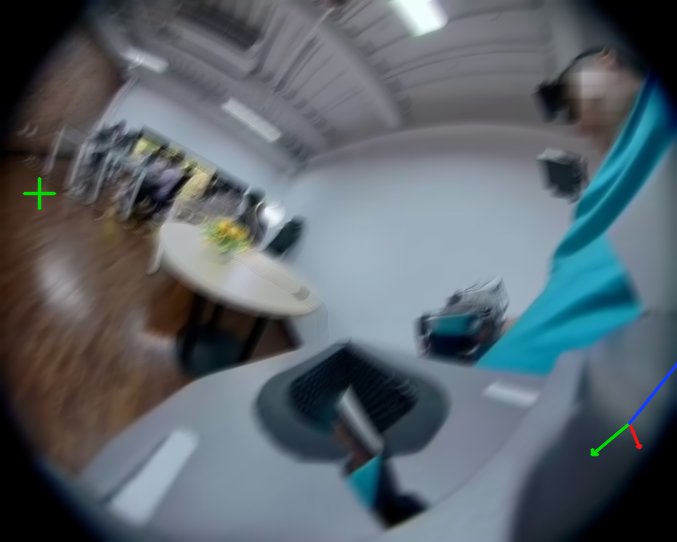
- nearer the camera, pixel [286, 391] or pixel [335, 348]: pixel [286, 391]
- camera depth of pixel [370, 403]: 7 cm
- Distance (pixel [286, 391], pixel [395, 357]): 6 cm
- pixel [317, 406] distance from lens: 7 cm
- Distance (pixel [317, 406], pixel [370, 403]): 3 cm
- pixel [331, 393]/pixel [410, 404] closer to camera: pixel [410, 404]
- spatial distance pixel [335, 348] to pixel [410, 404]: 5 cm
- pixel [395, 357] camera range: 8 cm
